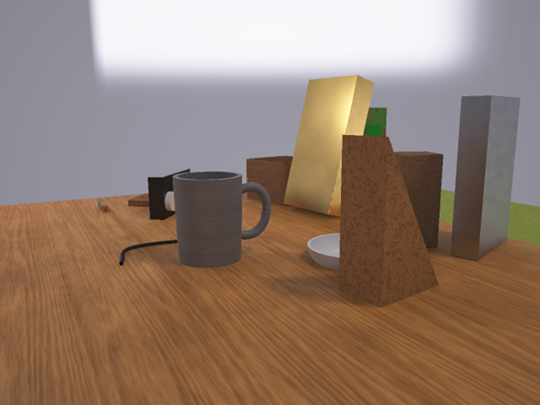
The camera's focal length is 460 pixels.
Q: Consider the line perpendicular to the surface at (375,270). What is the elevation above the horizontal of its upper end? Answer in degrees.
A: roughly 0°
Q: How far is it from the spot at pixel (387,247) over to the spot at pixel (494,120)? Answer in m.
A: roughly 0.201 m
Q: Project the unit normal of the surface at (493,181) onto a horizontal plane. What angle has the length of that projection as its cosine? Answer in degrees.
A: roughly 0°
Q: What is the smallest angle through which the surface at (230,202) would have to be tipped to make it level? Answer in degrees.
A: roughly 89°
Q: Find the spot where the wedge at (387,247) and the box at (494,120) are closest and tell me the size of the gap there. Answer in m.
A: roughly 0.085 m
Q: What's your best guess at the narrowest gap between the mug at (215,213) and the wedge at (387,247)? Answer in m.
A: roughly 0.119 m
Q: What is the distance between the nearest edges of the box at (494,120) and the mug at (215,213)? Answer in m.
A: roughly 0.191 m
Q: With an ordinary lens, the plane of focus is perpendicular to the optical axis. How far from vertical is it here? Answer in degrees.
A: roughly 11°
